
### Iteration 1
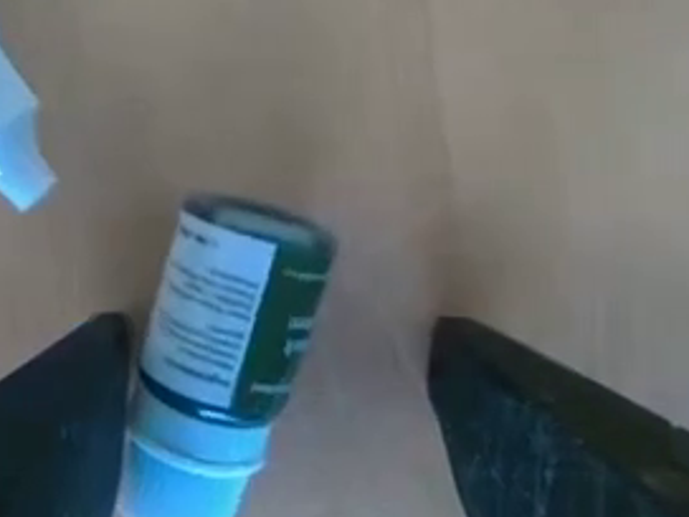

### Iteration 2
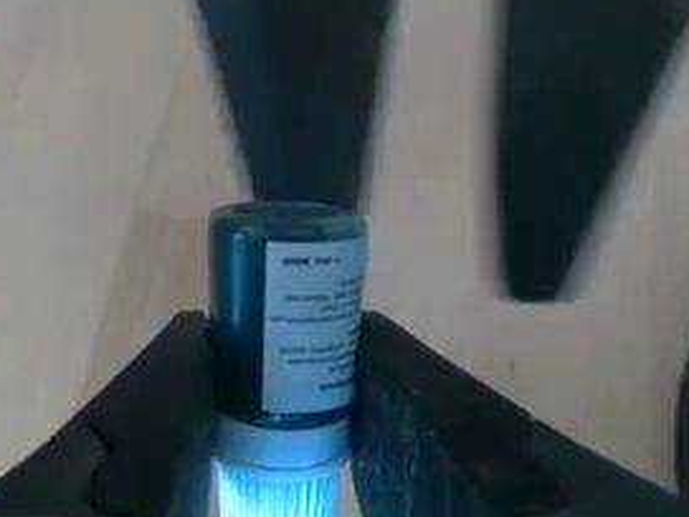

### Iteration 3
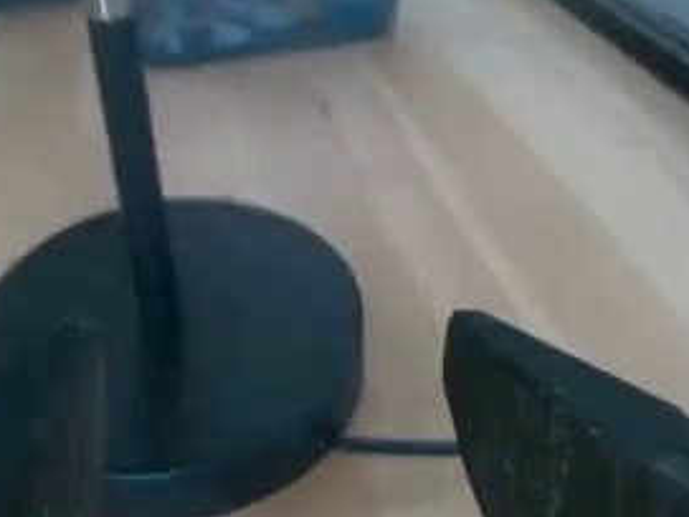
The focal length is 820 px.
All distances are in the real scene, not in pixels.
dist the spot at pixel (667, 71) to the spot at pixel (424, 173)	169 mm
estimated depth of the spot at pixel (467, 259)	378 mm
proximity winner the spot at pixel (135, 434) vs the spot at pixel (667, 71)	the spot at pixel (135, 434)
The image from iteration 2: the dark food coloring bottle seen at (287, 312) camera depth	93 mm
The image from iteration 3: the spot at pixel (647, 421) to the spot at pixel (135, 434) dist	213 mm
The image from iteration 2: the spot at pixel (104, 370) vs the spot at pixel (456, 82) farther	the spot at pixel (456, 82)
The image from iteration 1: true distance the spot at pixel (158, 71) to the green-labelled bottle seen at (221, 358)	38 mm
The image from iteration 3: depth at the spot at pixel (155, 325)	303 mm
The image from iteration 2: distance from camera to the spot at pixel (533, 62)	99 mm
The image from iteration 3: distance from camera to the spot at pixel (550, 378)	89 mm
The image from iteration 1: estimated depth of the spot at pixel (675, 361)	113 mm
